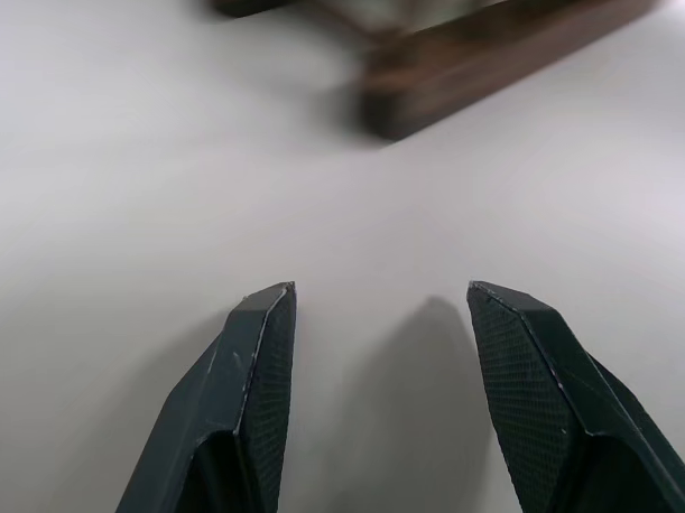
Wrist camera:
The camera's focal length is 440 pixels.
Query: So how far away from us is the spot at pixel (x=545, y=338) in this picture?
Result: That's 0.071 meters.
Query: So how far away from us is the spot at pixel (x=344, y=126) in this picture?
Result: That's 0.145 meters.
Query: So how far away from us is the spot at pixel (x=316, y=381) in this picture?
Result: That's 0.097 meters.
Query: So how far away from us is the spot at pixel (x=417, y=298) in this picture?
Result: That's 0.112 meters.
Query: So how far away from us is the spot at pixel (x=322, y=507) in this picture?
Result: That's 0.082 meters.
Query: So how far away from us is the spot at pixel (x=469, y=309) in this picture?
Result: That's 0.112 meters.
